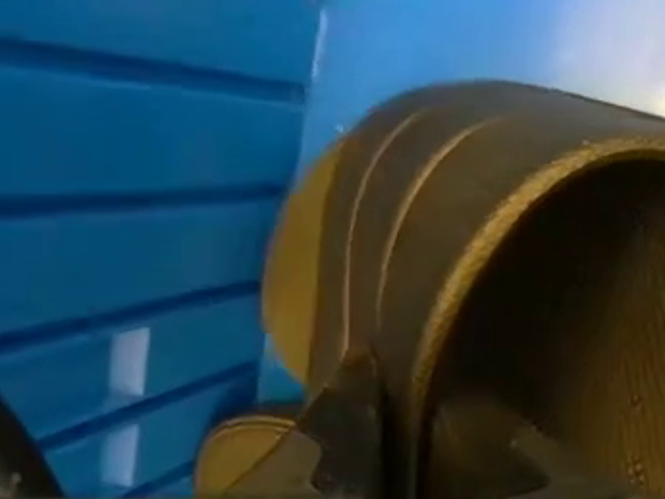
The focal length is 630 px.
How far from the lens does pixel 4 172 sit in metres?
0.131

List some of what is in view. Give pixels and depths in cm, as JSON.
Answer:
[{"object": "black slide", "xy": [644, 303], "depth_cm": 13.7}]

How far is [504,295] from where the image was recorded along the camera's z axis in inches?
5.57

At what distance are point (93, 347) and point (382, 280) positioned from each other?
0.094 m

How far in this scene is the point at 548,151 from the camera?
3.51 inches

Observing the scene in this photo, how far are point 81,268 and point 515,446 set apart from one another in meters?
0.119

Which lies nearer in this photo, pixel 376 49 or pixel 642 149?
pixel 642 149

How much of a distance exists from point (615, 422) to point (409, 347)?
0.270 feet

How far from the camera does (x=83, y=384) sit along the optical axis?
0.541ft

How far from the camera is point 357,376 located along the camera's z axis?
9.1cm

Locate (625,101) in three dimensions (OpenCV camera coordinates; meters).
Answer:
(0.069, -0.035, 0.147)

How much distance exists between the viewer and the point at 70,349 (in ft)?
0.518

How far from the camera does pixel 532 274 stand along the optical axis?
14.0cm

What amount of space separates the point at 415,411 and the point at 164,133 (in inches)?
4.20

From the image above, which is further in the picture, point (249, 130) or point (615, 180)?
point (249, 130)

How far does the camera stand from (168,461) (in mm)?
200

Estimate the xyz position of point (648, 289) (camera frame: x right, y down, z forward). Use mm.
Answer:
(70, 9, 136)
